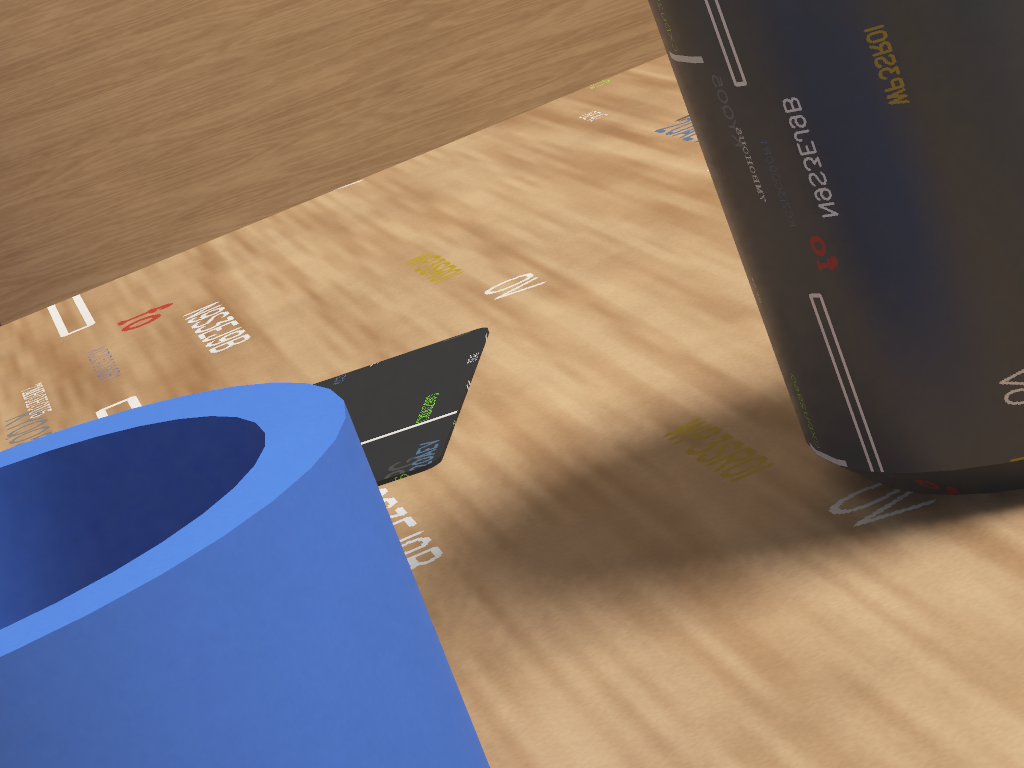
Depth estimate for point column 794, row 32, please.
About 341 mm.
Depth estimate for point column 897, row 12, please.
About 333 mm.
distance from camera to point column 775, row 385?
About 441 mm.
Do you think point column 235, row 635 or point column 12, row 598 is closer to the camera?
Point column 235, row 635.
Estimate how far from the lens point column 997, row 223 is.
About 339 mm.
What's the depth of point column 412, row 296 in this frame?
About 606 mm.
